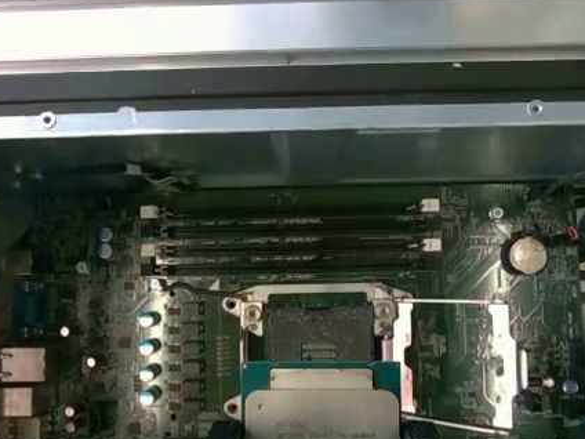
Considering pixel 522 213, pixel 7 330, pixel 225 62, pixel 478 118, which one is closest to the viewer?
pixel 478 118

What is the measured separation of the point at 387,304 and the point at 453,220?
0.196ft

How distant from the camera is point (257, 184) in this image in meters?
0.300

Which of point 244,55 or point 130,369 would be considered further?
point 244,55

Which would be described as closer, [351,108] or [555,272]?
[351,108]

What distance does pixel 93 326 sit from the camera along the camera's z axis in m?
0.297

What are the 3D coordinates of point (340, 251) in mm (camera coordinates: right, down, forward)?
(26, 18, 298)

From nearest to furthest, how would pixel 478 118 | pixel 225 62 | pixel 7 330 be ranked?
pixel 478 118 < pixel 7 330 < pixel 225 62

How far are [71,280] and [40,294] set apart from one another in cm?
1.8

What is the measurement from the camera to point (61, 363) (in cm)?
29.0

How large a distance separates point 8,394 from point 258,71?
0.215m

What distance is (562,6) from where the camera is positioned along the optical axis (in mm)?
334

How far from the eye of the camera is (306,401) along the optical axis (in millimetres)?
150

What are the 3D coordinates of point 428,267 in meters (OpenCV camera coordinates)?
(0.074, 0.026, 0.298)

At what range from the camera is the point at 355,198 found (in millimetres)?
301

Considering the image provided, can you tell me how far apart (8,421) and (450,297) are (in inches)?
9.44

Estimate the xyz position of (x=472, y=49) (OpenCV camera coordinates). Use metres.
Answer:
(0.108, -0.103, 0.332)

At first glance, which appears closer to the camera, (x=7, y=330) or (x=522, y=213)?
(x=7, y=330)

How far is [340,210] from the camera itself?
0.986 feet

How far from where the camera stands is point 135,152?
0.236m

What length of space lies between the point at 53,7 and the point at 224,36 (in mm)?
108

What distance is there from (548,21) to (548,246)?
13.9cm

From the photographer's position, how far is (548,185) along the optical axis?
300 millimetres
